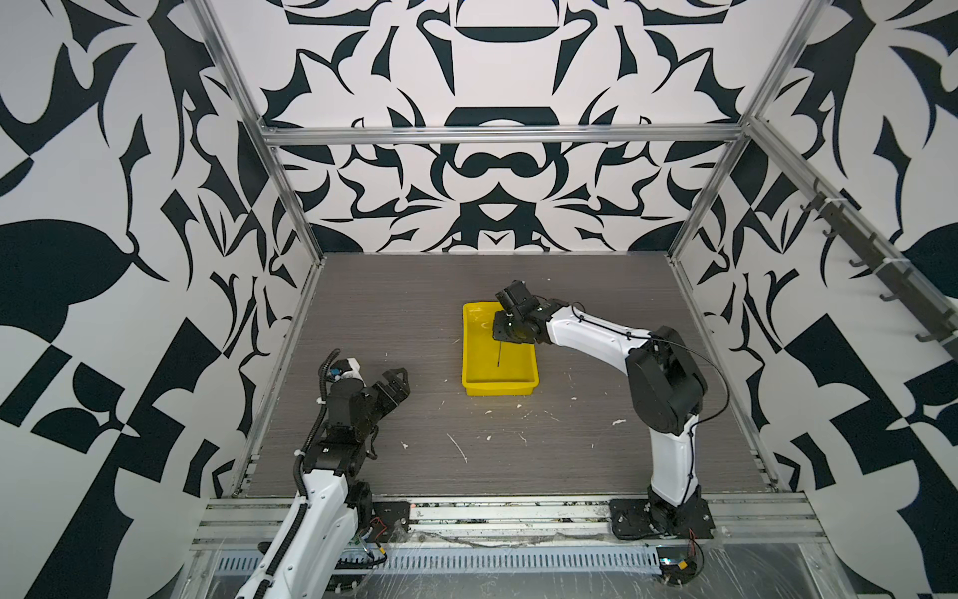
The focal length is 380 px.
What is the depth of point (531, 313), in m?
0.715
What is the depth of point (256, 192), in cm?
98.3
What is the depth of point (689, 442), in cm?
57.8
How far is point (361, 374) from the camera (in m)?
0.773
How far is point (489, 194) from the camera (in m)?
1.115
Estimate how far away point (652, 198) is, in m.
1.125
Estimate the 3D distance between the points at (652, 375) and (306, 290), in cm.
106.1
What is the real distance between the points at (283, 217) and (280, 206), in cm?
3.5
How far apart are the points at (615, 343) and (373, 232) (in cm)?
89.9
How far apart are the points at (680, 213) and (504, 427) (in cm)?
83.6
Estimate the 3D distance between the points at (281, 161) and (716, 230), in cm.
122.4
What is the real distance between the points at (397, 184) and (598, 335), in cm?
74.5
